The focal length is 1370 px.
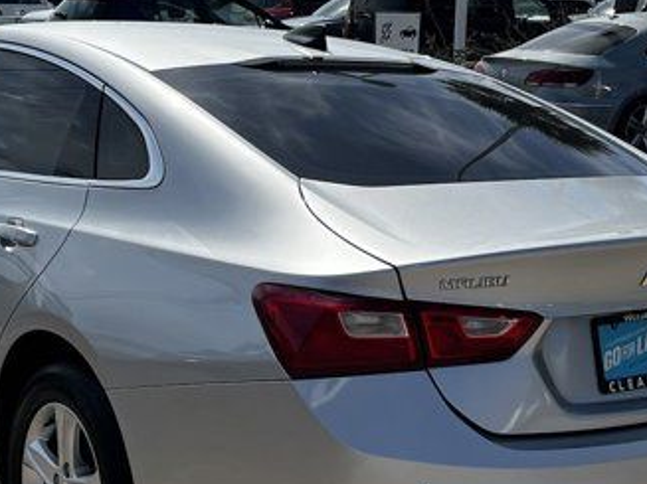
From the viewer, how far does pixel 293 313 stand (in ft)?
9.65

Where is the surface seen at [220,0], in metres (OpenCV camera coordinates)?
(-1.32, -3.09, 17.59)

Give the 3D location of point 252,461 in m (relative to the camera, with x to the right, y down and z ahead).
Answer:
(-0.16, 0.48, 2.99)

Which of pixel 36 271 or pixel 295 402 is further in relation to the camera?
pixel 36 271

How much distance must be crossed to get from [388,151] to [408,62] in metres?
0.96

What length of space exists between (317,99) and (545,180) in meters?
0.70

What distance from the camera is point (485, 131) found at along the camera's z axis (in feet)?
13.1

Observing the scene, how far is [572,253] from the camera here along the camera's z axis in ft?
10.1

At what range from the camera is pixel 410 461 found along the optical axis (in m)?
2.86

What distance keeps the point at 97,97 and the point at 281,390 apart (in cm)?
133

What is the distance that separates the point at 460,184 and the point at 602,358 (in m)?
0.62

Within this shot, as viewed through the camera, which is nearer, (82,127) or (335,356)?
(335,356)

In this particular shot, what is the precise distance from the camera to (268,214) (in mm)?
3213

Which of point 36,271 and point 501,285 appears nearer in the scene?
point 501,285

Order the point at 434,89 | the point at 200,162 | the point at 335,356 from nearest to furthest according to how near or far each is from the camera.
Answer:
the point at 335,356
the point at 200,162
the point at 434,89

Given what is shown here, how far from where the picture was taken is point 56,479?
3.59 m

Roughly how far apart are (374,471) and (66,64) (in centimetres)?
183

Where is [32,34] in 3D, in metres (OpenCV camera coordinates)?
(-0.93, -0.66, 4.38)

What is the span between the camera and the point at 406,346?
290 cm

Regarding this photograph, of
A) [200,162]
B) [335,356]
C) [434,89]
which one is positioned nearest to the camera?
[335,356]

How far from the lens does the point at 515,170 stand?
12.1 feet

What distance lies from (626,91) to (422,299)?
35.4 ft

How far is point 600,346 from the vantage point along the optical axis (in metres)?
3.11
